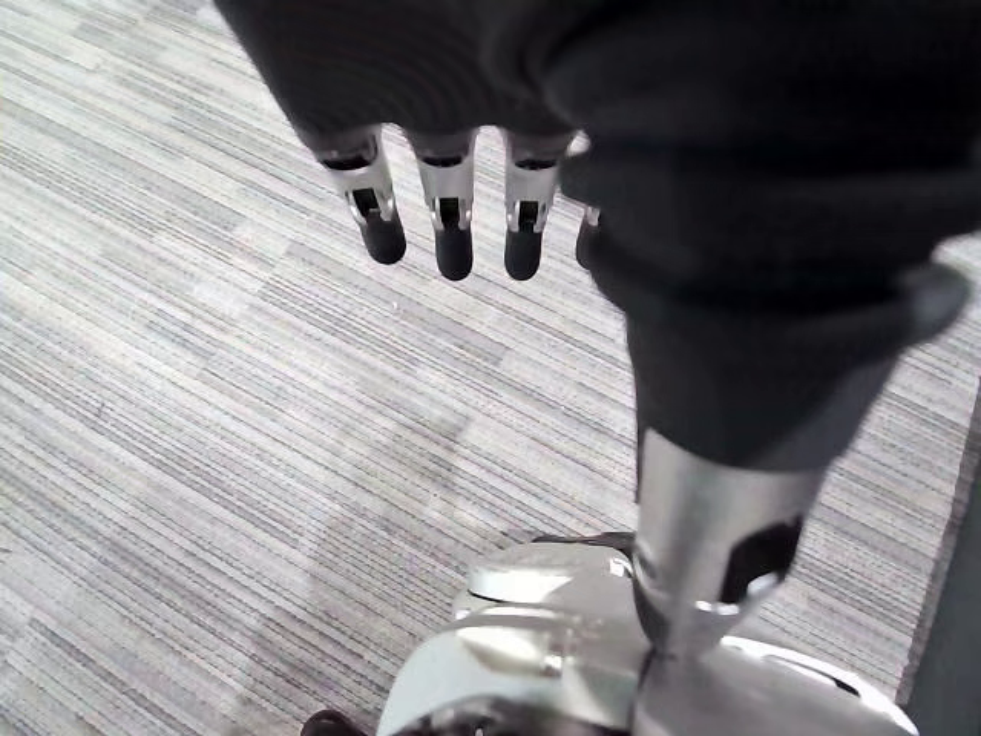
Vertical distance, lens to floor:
23 in.
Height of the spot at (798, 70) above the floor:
21 in.
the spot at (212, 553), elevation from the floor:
0 in.
